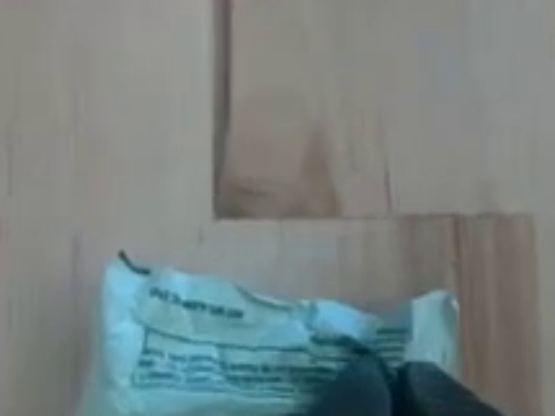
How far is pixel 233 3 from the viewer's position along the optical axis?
0.12m

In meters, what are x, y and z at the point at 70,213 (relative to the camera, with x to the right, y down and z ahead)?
(-0.027, 0.001, 0.115)

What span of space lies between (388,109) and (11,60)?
0.170 feet

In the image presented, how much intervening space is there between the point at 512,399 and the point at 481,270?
0.058 feet

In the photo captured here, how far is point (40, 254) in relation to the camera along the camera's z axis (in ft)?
0.37

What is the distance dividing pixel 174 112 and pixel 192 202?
13mm

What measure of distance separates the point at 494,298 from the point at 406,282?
0.01m

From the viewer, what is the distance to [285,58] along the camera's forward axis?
0.12 metres

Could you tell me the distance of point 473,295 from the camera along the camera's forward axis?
0.11 m

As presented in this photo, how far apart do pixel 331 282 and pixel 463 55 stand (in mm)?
37

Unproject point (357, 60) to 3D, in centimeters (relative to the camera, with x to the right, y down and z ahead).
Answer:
(1.1, -2.0, 11.8)

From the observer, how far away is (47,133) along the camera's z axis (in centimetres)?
11.7

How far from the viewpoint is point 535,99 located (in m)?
0.12

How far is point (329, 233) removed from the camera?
113 millimetres

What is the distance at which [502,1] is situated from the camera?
0.12m

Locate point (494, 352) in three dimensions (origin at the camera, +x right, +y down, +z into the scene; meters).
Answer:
(0.029, 0.019, 0.110)

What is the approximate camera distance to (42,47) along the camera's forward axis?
119 mm
